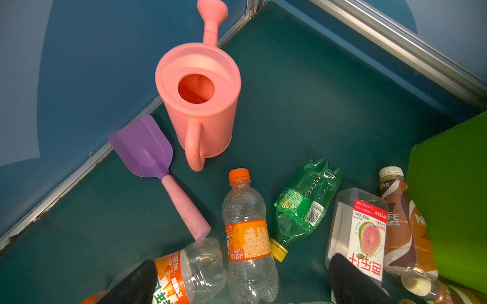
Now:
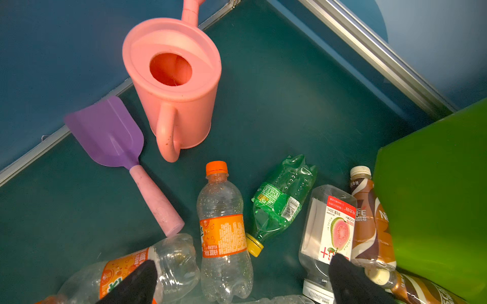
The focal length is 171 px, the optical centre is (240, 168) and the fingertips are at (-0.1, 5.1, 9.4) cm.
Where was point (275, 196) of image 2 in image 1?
[298, 201]
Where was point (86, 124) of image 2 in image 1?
[125, 141]
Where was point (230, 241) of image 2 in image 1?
[254, 245]
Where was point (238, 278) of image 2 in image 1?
[263, 282]
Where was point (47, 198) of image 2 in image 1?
[96, 206]
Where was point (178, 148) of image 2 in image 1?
[203, 157]
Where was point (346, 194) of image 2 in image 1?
[375, 197]
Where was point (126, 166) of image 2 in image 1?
[158, 176]
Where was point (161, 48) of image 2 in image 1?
[187, 70]
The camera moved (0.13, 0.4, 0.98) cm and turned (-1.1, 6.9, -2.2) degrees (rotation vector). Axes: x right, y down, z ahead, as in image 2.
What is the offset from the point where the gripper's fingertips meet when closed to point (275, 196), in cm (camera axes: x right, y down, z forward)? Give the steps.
Match in image 1: (298, 201)
Lens distortion: small
With the camera's turn undone = (298, 201) rotated by (1.1, -6.9, 2.2) degrees = (274, 198)
Disparity in y = 198 - 196 = 2 px, too small to triangulate
Estimated depth: about 25.3 cm
Right of the camera: about 5.3 cm
Down from the camera: about 3.9 cm
Offset = (right, down, depth) - fingertips = (5.3, 3.9, 25.3) - (-0.1, 5.1, 9.4) = (5.4, -1.2, 15.9) cm
Between the fingers? no
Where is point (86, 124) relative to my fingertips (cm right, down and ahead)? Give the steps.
Match in image 1: (125, 141)
Lens distortion: small
With the camera's turn undone = (125, 141) rotated by (1.1, -6.9, 2.2) degrees = (93, 130)
Disparity in x = 93 - 86 = 7 px, too small to triangulate
Estimated depth: about 22.8 cm
Right of the camera: about -20.5 cm
Down from the camera: about -5.6 cm
Offset = (right, down, depth) - fingertips = (-20.5, -5.6, 22.8) - (-0.1, 5.1, 9.4) = (-20.4, -10.7, 13.4) cm
Between the fingers? no
